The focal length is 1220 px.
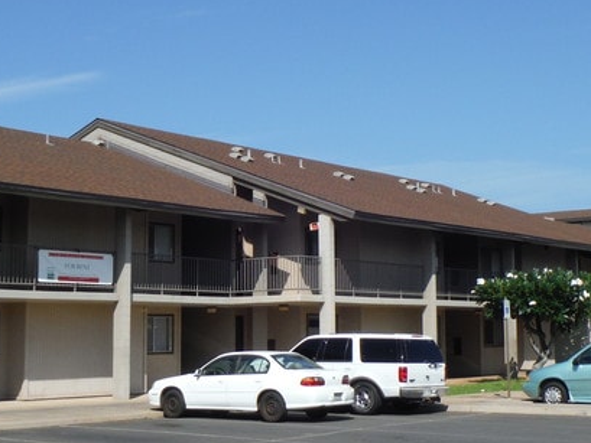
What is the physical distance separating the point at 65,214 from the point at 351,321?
35.0ft

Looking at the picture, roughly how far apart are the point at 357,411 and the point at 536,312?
1288 cm

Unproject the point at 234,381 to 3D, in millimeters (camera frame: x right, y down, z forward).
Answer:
(-1227, 3261, 25106)

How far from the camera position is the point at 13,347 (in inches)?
1209

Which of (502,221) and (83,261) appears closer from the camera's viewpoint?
(83,261)

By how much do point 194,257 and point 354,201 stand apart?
205 inches

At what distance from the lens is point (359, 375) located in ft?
89.3

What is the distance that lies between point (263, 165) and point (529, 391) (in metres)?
12.9

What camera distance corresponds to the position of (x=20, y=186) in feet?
90.4

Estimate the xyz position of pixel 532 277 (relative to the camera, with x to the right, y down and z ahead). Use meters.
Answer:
(7.64, 1.82, 39.17)

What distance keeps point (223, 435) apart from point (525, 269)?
26.3 meters

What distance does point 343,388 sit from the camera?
2481 centimetres

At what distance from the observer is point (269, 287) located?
35.9 m

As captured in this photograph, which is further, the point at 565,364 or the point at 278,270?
the point at 278,270

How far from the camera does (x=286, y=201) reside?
36.8 metres

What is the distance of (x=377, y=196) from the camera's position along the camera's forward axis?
39955mm

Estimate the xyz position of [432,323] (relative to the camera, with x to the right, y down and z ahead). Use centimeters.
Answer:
(440, 328, 3909)

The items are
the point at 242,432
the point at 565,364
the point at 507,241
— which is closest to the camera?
the point at 242,432

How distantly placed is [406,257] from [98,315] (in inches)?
480

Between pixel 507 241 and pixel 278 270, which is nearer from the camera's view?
pixel 278 270

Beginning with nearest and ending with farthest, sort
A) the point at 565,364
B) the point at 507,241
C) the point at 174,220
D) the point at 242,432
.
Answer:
the point at 242,432 → the point at 565,364 → the point at 174,220 → the point at 507,241

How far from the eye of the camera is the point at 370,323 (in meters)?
39.1

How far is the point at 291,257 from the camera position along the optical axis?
35.7m
